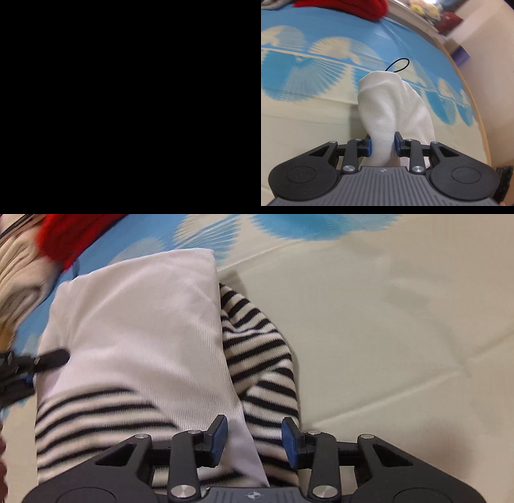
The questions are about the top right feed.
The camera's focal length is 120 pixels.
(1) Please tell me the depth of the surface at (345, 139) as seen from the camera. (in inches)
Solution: 9 in
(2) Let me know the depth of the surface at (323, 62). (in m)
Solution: 0.30 m
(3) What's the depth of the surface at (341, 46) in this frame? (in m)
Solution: 0.37 m
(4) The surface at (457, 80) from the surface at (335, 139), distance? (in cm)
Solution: 100 cm
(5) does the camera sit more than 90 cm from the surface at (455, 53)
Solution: yes
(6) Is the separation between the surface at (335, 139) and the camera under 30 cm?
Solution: yes
